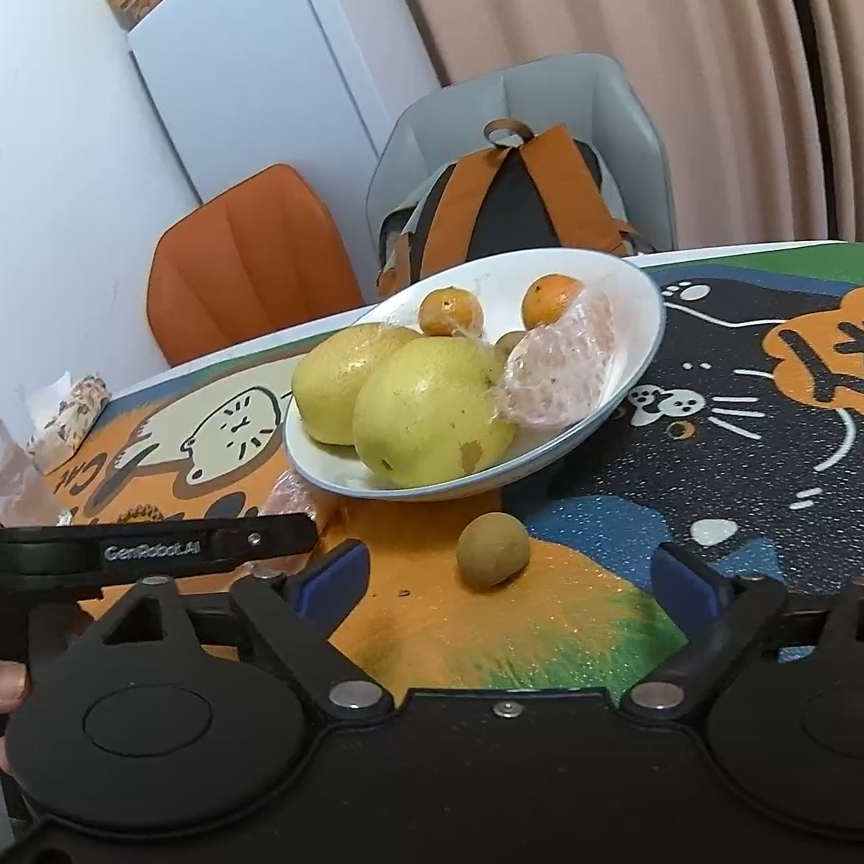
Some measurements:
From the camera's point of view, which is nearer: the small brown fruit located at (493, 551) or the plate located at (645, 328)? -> the small brown fruit
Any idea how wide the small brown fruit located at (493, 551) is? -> ~3.0 cm
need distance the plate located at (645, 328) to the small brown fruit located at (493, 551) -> ~12.2 cm
